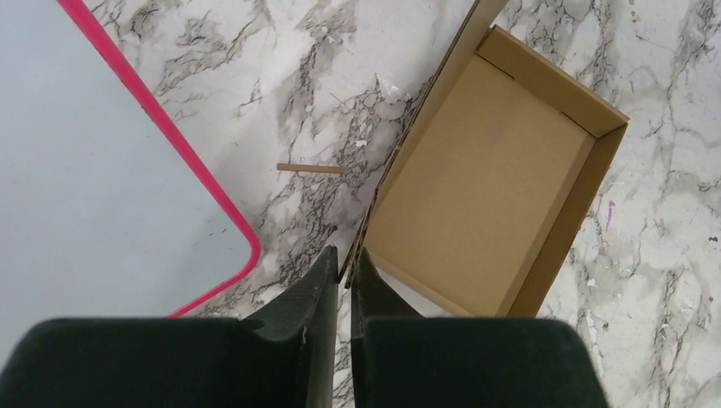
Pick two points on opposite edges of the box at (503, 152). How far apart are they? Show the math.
True span ≈ 20.1 cm
Edge pixels: (432, 300), (548, 61)
Span in the image = √((548 − 432)² + (300 − 61)²) = 266 px
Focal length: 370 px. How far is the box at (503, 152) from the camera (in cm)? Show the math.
Depth = focal length × true span / span in the image = 370 × 20.1 / 266 = 28.0 cm
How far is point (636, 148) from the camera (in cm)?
32.6
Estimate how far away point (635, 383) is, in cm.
30.1
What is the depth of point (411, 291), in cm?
27.7
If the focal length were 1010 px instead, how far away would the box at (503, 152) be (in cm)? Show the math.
Depth = focal length × true span / span in the image = 1010 × 20.1 / 266 = 76.3 cm
